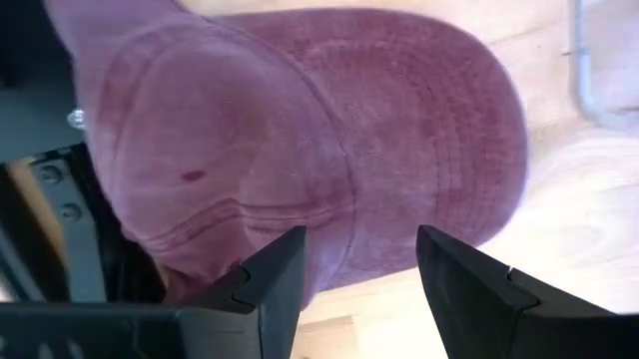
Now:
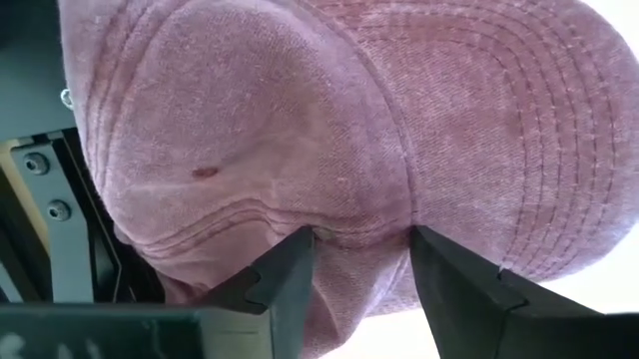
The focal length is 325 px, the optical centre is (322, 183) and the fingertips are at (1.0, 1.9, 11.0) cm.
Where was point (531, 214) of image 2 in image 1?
[445, 196]
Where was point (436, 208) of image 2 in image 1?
[373, 197]
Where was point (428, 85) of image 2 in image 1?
[360, 100]
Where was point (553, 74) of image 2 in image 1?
[451, 89]
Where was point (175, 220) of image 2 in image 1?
[171, 218]
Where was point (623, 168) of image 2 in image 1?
[506, 157]
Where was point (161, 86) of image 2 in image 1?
[153, 112]
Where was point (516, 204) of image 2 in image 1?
[434, 189]
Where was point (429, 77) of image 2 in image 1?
[360, 94]
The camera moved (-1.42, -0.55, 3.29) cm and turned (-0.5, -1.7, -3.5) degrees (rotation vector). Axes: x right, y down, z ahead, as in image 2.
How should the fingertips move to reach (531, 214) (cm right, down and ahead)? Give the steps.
In image 1: (445, 196)
Lens distortion: small
Without the rotation = (445, 196) rotated by (0.5, 1.7, 3.5) degrees = (455, 201)
Disparity in x = 455 - 531 = -76 px
Pixels from centre = 455 - 322 = 133 px
Depth = (focal length * move right - pixels from centre * move ahead) / disparity = (325 * (-1.42) - 133 * 3.29) / (-76) = (-461.5 - 437.57) / (-76) = -899.07 / (-76) = 11.8 cm
Right of the camera = (x - centre x) * depth / focal length = (531 - 322) * 11.8 / 325 = 7.6 cm
Down from the camera = (y - centre y) * depth / focal length = (214 - 183) * 11.8 / 325 = 1.1 cm
Offset = (right, down, depth) - fingertips = (7.6, 1.1, 11.8) - (1.0, 1.9, 11.0) = (6.6, -0.8, 0.8) cm
Between the fingers? no
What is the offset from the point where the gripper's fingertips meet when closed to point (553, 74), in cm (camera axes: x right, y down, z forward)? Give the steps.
In image 1: (451, 89)
Lens distortion: small
Without the rotation = (451, 89) rotated by (0.5, 1.7, 3.5) degrees = (468, 93)
Disparity in x = 468 - 553 = -85 px
Pixels from centre = 468 - 322 = 146 px
Depth = (focal length * move right - pixels from centre * move ahead) / disparity = (325 * (-1.42) - 146 * 3.29) / (-85) = (-461.5 - 480.34) / (-85) = -941.84 / (-85) = 11.1 cm
Right of the camera = (x - centre x) * depth / focal length = (553 - 322) * 11.1 / 325 = 7.9 cm
Down from the camera = (y - centre y) * depth / focal length = (74 - 183) * 11.1 / 325 = -3.7 cm
Offset = (right, down, depth) - fingertips = (7.9, -3.7, 11.1) - (1.0, 1.9, 11.0) = (6.9, -5.6, 0.1) cm
Between the fingers? no
